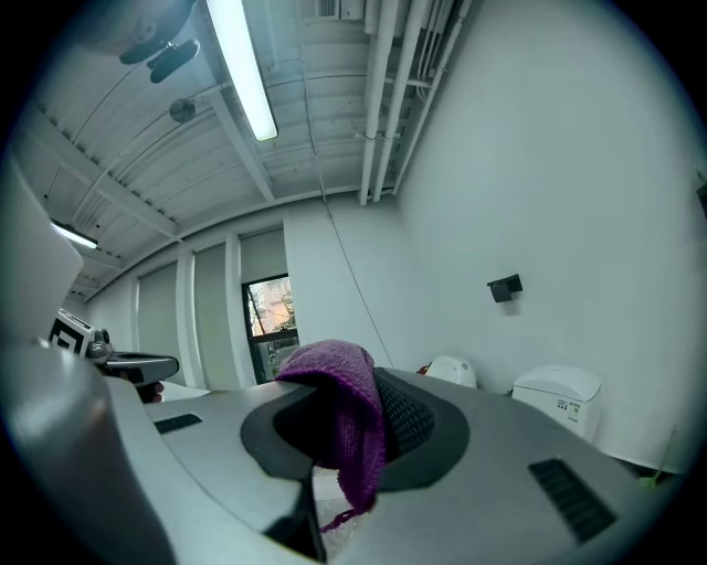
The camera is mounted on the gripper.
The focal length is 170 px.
Can you tell how far the point at x=352, y=160 is from the camera?
A) 186cm
B) 39cm
C) 66cm
D) 111cm
Answer: A) 186cm
whether the point at x=276, y=216 is farther from the viewer than the point at x=407, y=130
A) No
B) Yes
Answer: B) Yes
What depth does the camera see the point at x=347, y=142 at?
A) 441cm
B) 732cm
C) 266cm
D) 160cm
Answer: D) 160cm
How far is the point at x=409, y=156 from me, looking through this camera?
A) 151cm
B) 82cm
Answer: A) 151cm
